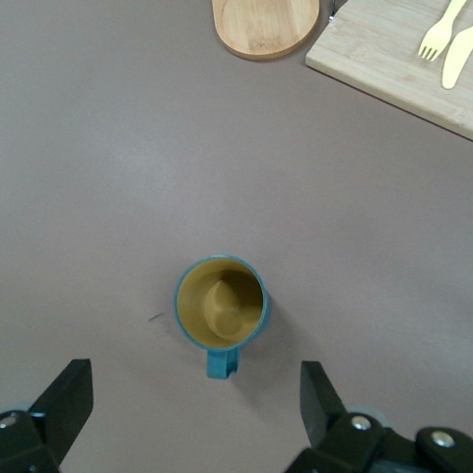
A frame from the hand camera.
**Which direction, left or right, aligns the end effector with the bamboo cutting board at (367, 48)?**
right

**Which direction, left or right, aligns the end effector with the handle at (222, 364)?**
right

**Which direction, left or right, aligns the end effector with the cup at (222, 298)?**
right

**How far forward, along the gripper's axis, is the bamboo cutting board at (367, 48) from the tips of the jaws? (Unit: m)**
approximately 0.31 m

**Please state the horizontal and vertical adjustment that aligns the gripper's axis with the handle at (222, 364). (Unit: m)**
0.01 m to the right / 0.06 m down

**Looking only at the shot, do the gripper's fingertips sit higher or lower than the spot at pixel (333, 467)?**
higher

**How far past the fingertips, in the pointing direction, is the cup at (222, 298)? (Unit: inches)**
approximately 10 in

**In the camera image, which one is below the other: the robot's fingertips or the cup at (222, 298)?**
the robot's fingertips

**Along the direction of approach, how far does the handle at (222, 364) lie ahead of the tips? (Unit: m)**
approximately 0.16 m

